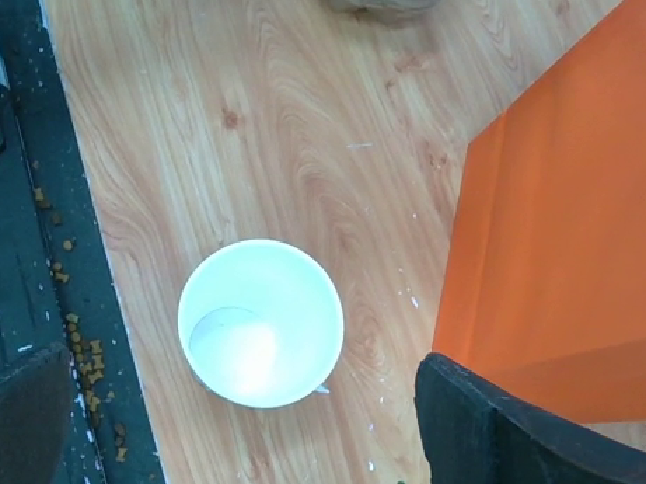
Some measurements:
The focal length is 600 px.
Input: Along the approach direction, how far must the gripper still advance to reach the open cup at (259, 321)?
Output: 17.2cm forward.
